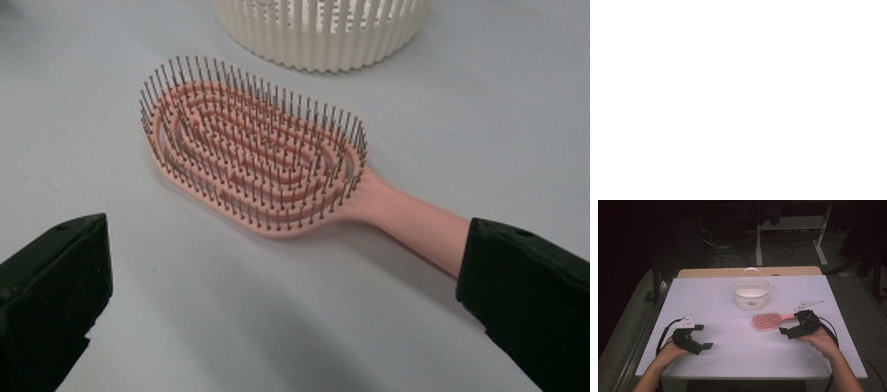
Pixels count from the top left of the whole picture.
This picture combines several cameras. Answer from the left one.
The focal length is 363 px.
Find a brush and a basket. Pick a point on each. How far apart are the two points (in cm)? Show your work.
Brush: at (257, 150), depth ≈ 18.5 cm
Basket: at (323, 27), depth ≈ 19.2 cm
Gap across the image ≈ 7.6 cm
Depth gap = 19.2 - 18.5 = 0.7 cm
Straight-line distance = √(gap across the image² + depth gap²) = √(7.6² + 0.7²) = 7.6 cm
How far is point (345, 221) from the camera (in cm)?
17.5
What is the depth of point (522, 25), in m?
0.228
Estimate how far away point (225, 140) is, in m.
0.190
